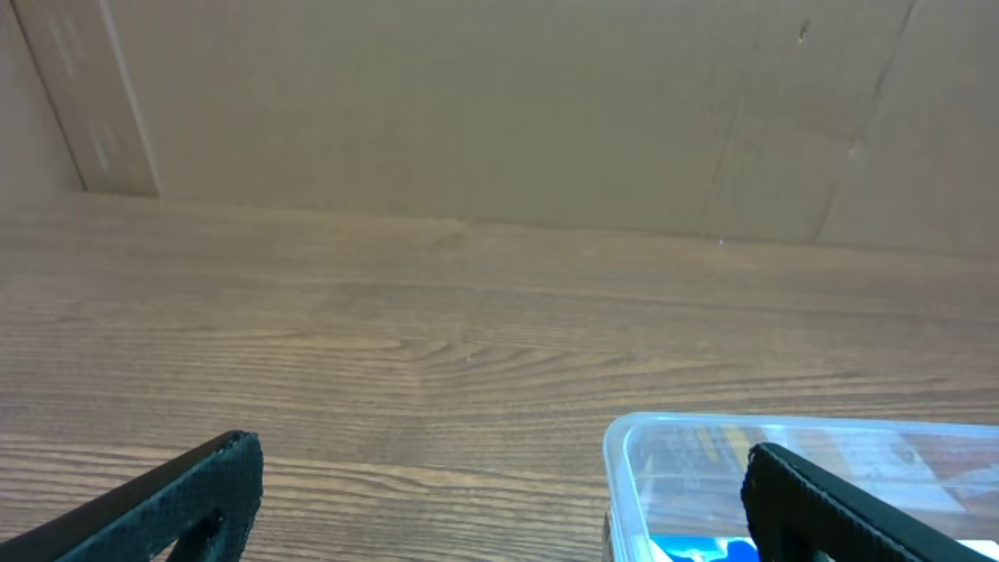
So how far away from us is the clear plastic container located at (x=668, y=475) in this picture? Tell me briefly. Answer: About 21.8 centimetres from the camera.
